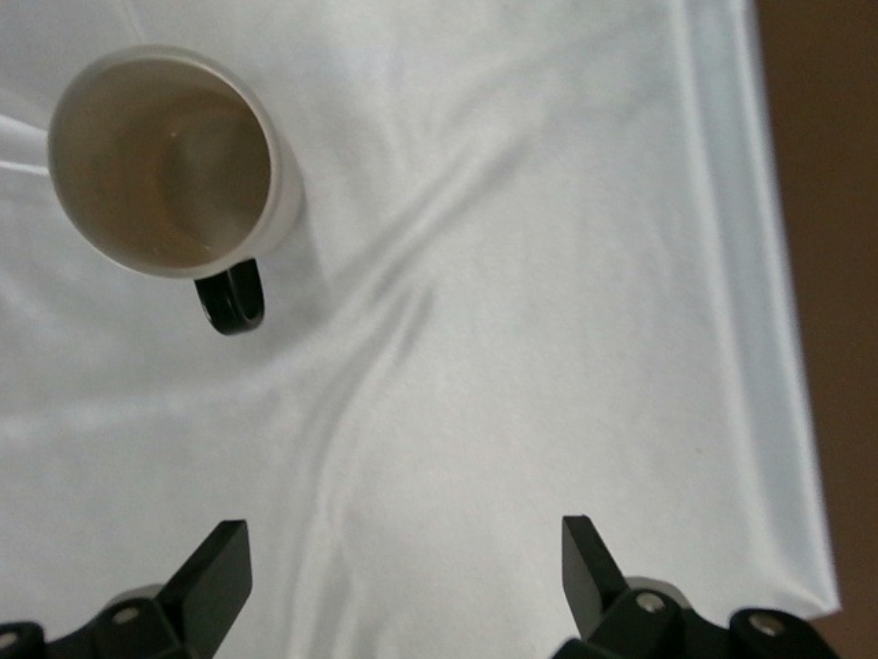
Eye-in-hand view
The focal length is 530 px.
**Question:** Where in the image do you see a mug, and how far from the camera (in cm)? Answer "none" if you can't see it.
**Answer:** (x=165, y=157), 29.1 centimetres

